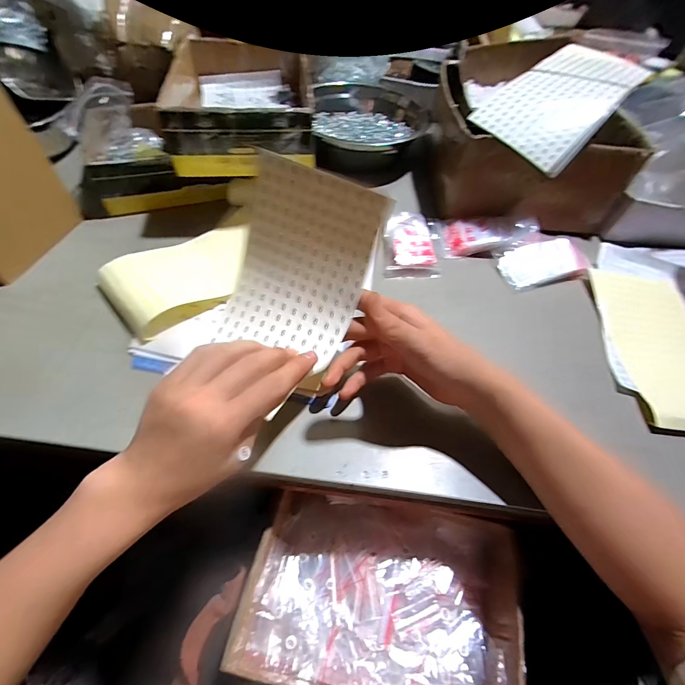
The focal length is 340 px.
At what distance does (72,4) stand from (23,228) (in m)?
0.35

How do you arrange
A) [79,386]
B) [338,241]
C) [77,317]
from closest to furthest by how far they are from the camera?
[338,241], [79,386], [77,317]

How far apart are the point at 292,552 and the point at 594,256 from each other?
0.56m

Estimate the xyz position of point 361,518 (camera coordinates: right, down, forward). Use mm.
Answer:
(22, 208, 398)

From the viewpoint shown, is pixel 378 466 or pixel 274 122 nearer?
pixel 378 466

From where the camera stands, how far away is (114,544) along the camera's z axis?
0.729 feet

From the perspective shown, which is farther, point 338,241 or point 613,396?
point 613,396

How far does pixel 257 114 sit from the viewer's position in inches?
14.83

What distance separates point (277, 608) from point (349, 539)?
96 mm

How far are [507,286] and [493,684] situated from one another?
16.99 inches

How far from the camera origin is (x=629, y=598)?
24.8 centimetres

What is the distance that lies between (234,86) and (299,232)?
0.40 meters

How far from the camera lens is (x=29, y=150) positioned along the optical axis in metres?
0.37

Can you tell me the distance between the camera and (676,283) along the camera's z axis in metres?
0.49

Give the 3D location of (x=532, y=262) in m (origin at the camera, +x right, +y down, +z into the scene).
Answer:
(0.265, -0.111, 0.473)

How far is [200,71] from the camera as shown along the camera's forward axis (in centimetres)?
53.0

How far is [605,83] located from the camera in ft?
1.44

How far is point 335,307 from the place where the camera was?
32.4 cm

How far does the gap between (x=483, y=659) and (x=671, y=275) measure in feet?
1.79

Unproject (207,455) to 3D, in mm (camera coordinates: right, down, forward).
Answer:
(-91, 76, 228)

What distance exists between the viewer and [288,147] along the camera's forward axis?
0.41 m

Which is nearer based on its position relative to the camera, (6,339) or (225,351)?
(225,351)

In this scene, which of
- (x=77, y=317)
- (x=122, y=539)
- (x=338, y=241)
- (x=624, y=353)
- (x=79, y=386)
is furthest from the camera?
(x=624, y=353)
